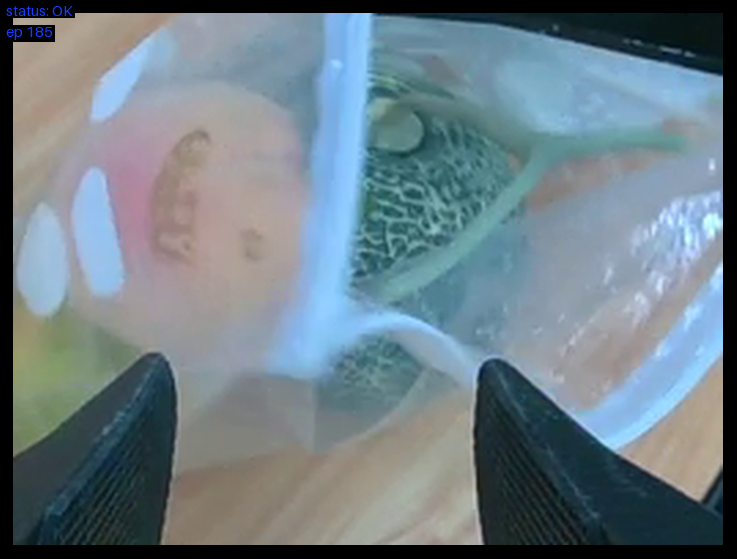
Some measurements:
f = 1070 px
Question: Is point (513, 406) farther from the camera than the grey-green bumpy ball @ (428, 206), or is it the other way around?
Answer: The grey-green bumpy ball @ (428, 206)

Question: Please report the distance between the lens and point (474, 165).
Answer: 0.233 m

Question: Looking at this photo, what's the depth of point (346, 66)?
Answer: 0.175 m

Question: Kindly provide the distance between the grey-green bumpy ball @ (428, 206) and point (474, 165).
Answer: 0.014 m

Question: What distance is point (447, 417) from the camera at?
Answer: 0.424 m

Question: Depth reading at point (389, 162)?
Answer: 0.231 m

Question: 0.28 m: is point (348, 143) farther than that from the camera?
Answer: Nope

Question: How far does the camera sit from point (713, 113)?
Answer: 0.223 m

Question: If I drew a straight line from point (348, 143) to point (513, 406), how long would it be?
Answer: 0.062 m

